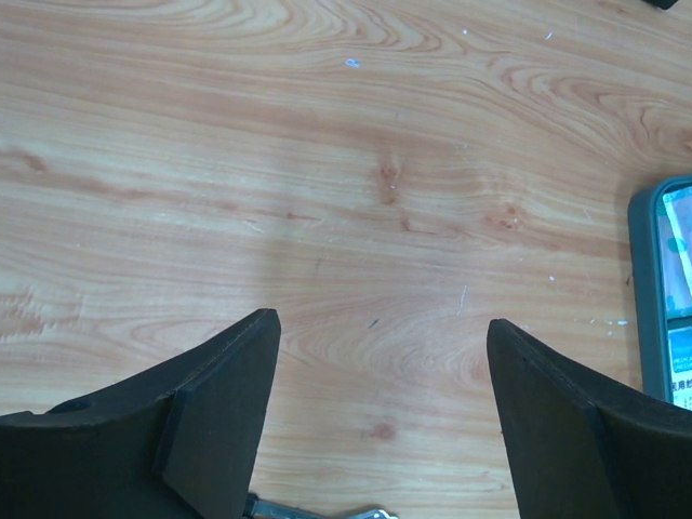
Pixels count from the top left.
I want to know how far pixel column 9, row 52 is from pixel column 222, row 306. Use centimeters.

18.7 cm

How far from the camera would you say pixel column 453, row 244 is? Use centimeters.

31.8 cm

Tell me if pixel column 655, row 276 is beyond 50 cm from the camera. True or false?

false

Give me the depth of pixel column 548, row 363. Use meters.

0.095 m

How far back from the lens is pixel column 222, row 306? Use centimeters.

30.0 cm

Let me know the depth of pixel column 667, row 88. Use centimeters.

33.7 cm

